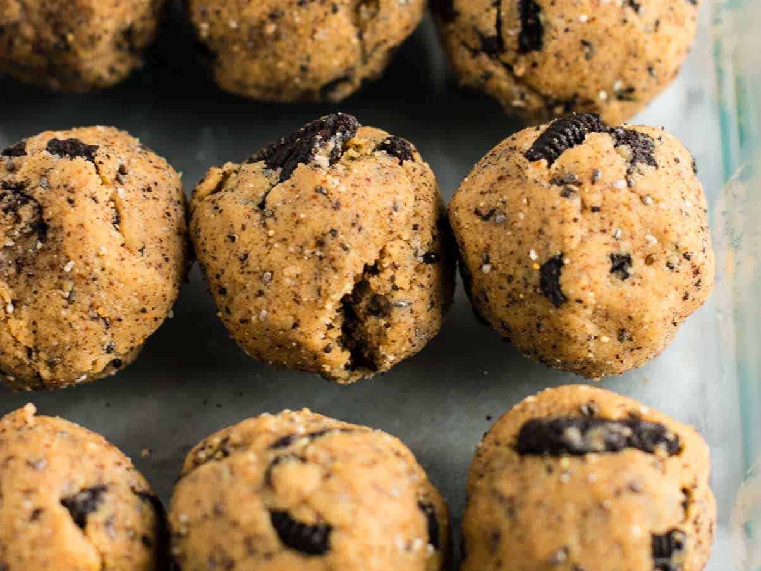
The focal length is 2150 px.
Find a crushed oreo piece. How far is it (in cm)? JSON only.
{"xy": [594, 437], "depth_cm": 30.7}
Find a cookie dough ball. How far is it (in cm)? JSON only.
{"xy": [308, 520], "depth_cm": 29.8}
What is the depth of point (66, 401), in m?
0.351
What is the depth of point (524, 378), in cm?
35.3
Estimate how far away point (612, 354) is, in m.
0.331
